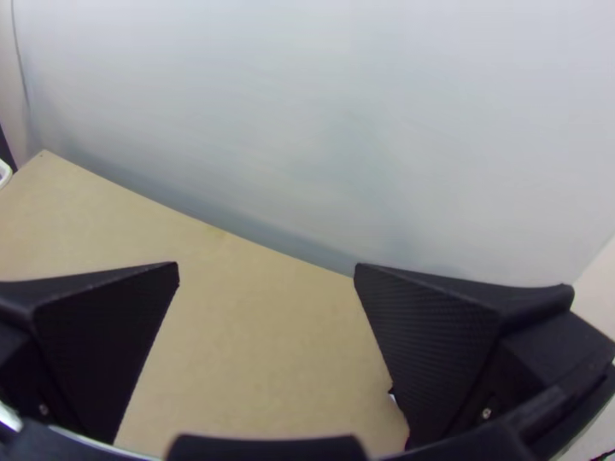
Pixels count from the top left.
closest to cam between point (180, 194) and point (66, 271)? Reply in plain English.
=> It looks like point (66, 271) is nearer.
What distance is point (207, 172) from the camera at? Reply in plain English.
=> I'd estimate 626 mm.
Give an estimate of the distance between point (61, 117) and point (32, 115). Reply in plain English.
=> roughly 261 mm
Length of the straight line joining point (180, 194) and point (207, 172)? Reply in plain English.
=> Looks like 132 mm.
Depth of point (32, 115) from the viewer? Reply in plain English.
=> Somewhere near 666 mm.
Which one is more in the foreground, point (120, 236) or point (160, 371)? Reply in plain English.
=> Point (160, 371) is the nearer one.
